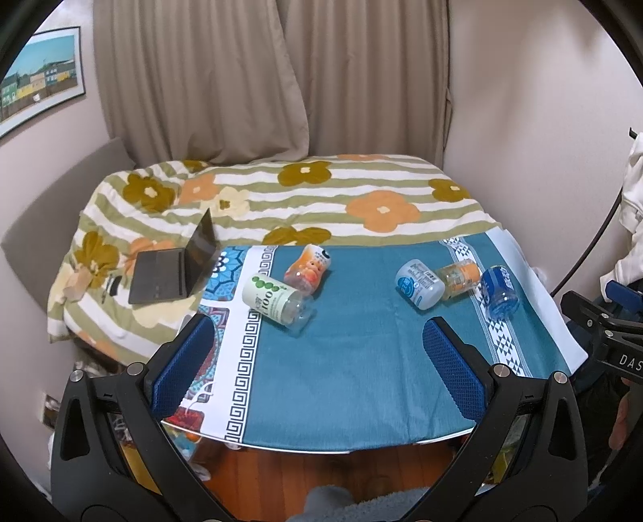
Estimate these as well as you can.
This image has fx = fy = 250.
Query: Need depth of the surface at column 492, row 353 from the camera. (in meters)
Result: ~0.315 meters.
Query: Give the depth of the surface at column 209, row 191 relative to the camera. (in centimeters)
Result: ~112.9 centimeters.
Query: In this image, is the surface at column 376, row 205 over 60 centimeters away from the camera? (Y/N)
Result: Y.
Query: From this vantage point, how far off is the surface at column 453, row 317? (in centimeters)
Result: ~38.2 centimeters.
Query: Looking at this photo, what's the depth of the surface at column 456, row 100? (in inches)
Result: ~43.8 inches.
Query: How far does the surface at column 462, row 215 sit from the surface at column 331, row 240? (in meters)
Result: ~0.541 meters.
